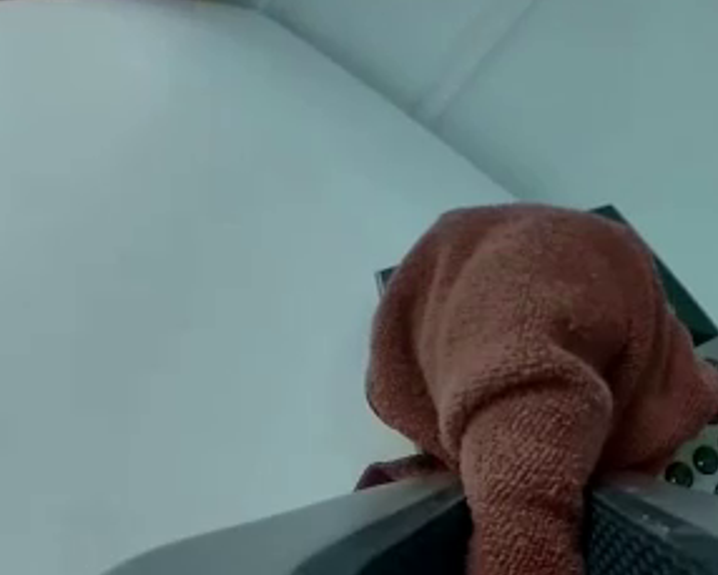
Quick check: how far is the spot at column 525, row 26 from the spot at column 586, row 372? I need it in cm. about 53.2 cm
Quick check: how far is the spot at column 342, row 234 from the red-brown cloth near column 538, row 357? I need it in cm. about 17.6 cm
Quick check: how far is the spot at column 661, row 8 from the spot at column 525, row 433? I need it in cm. about 62.8 cm
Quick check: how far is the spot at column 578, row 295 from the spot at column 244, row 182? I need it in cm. about 19.7 cm
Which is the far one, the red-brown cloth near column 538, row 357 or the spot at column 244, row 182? the spot at column 244, row 182
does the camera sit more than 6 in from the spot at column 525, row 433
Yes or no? no
